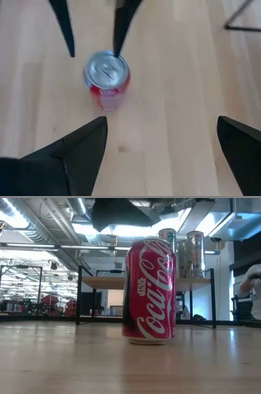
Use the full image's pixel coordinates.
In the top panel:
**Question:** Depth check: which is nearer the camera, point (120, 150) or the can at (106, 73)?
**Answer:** The can at (106, 73).

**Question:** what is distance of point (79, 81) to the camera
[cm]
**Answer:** 35.3 cm.

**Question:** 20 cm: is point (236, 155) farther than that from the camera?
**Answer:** No.

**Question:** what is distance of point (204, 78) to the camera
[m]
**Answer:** 0.385 m.

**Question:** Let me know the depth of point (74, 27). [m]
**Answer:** 0.386 m.

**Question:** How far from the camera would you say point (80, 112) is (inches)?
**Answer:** 13.3 in.

